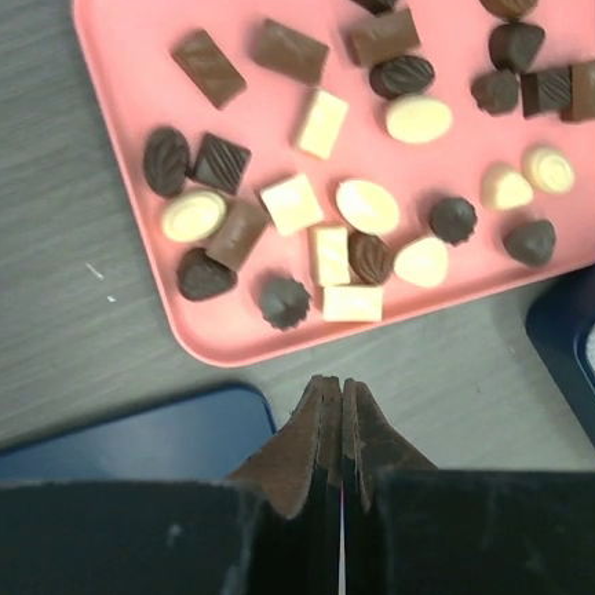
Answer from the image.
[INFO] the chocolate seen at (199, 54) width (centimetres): 2
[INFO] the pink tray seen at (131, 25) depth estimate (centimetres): 26
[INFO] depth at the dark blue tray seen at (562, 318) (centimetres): 35
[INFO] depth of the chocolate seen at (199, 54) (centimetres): 27
